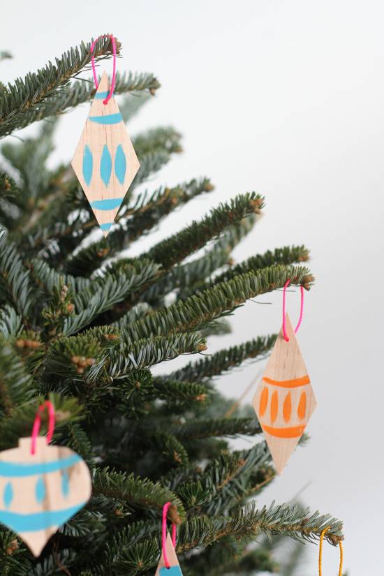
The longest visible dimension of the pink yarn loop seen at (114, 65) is 41 mm.
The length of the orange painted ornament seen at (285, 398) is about 99 mm.
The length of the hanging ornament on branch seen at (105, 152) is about 124 mm.
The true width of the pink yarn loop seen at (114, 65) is 14 mm.
